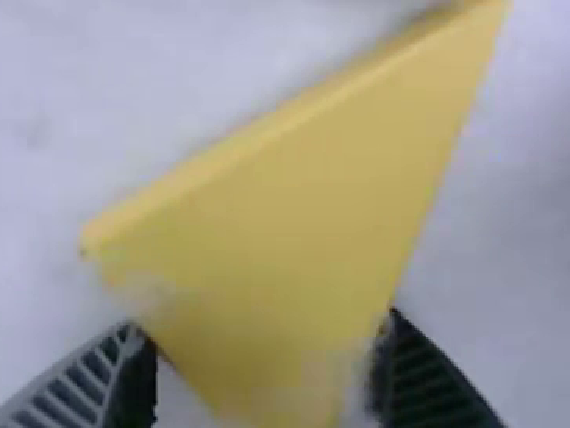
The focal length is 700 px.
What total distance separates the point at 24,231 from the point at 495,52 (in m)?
0.08

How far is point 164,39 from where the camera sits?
0.11 metres

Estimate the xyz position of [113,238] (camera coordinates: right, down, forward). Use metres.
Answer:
(-0.028, 0.004, 0.112)

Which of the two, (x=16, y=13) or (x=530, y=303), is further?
(x=530, y=303)

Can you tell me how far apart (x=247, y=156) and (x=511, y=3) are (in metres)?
0.04

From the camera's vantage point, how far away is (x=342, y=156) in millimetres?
107

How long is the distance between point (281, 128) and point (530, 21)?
0.04 m

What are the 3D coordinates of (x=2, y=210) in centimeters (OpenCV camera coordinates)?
(-4.7, -0.1, 11.4)

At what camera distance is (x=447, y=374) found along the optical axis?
4.38 inches

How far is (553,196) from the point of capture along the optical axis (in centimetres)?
12.0

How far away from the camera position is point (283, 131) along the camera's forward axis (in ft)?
0.35

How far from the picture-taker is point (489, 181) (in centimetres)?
11.9

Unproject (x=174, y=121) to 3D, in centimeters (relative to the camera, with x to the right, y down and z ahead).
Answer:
(-1.8, -1.5, 11.1)

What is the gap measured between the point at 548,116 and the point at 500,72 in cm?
1.0

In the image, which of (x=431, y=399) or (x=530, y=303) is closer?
(x=431, y=399)

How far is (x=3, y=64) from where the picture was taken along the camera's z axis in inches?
4.14

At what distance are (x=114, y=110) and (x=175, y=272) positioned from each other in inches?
1.10

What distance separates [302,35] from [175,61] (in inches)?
0.77

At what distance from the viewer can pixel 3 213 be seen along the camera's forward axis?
0.11m

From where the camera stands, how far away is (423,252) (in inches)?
4.85
